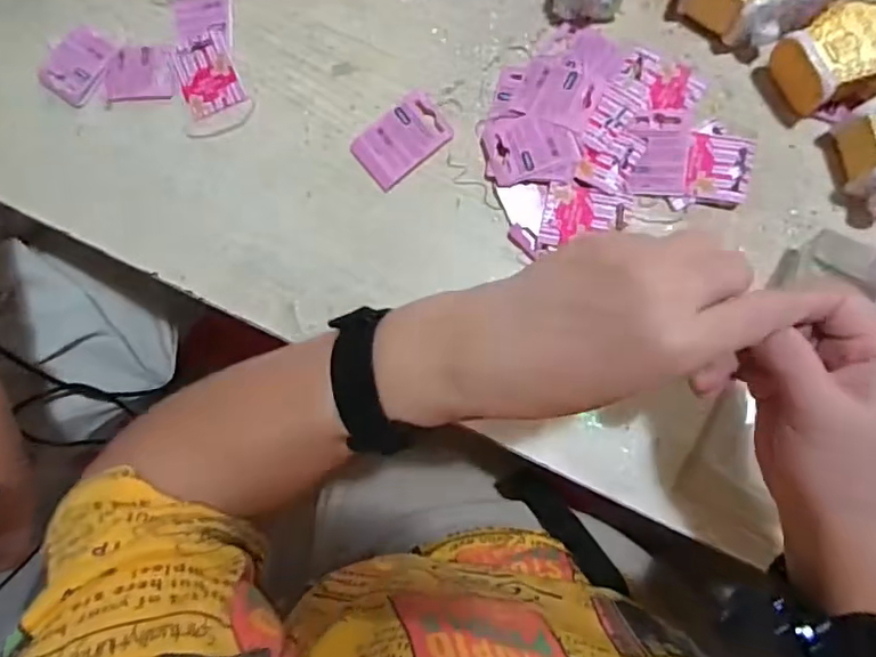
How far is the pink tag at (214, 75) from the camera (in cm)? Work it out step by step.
Edge pixels: (192, 38), (221, 112)
Actual span ≈ 6.2 cm
Span in pixels = √((221 - 192)² + (112 - 38)²) = 79 px
Focal length ≈ 650 px
Distance = focal length · actual span / span in pixels = 650 · 6.2 / 79 = 51.0 cm
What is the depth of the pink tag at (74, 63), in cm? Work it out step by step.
Edge pixels: (96, 32), (57, 96)
Actual span ≈ 6.0 cm
Span in pixels = √((96 - 57)² + (96 - 32)²) = 75 px
Distance = focal length · actual span / span in pixels = 650 · 6.0 / 75 = 52.0 cm
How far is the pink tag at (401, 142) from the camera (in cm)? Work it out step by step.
Edge pixels: (365, 170), (438, 111)
Actual span ≈ 6.9 cm
Span in pixels = √((438 - 365)² + (170 - 111)²) = 94 px
Distance = focal length · actual span / span in pixels = 650 · 6.9 / 94 = 47.7 cm
